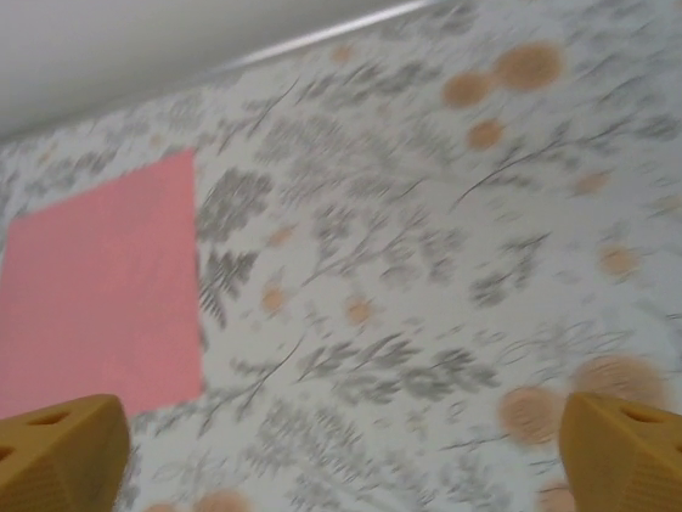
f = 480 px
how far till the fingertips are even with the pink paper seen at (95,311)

about 22.4 centimeters

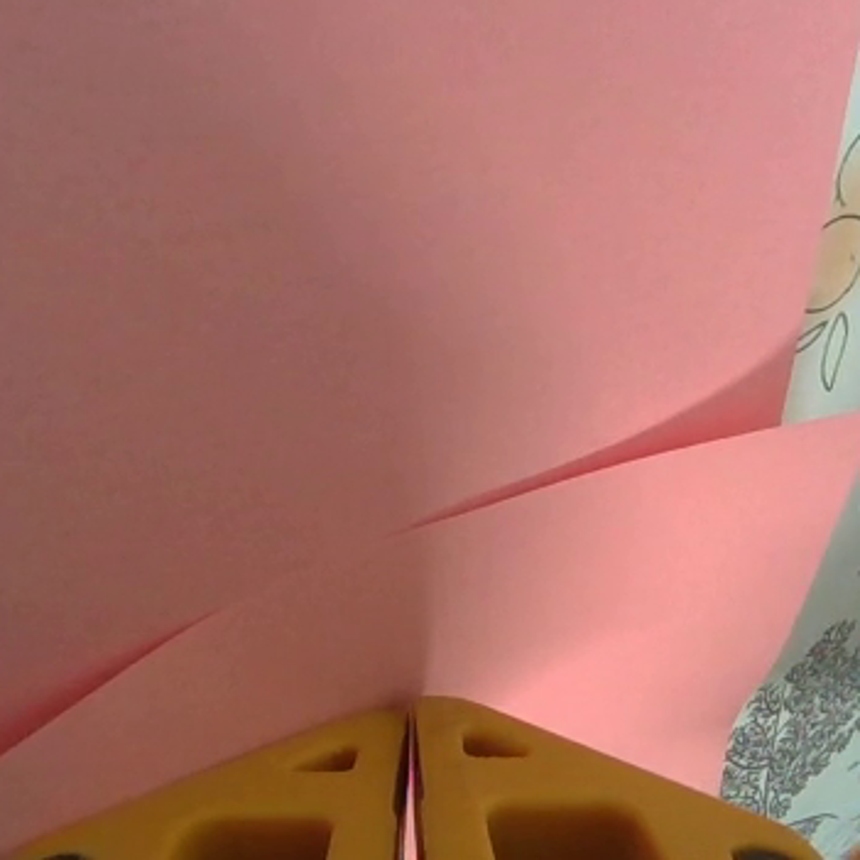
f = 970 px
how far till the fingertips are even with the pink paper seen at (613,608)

about 1.4 centimeters

